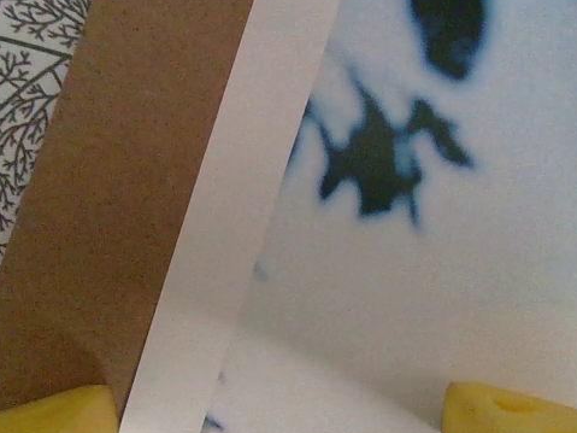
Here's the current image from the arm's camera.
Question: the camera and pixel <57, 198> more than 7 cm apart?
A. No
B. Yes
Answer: B

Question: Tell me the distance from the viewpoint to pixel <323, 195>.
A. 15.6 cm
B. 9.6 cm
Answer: B

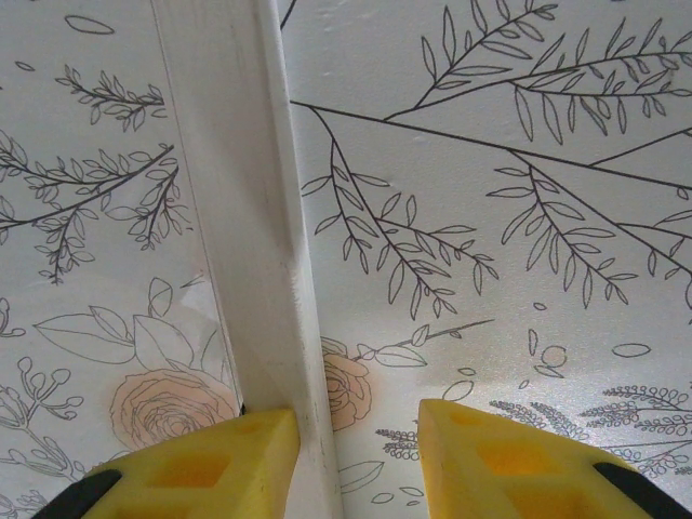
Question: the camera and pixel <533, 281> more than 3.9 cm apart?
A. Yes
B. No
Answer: A

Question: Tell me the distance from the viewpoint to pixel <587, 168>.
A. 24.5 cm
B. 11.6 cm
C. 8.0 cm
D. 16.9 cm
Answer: C

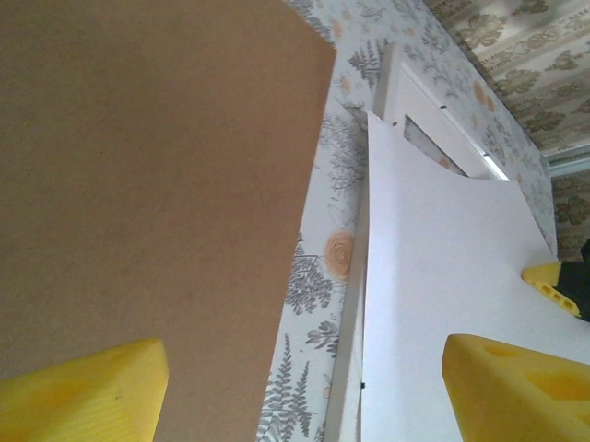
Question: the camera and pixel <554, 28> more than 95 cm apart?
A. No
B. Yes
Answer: A

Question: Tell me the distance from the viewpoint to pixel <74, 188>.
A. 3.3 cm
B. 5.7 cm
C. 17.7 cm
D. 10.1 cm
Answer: C

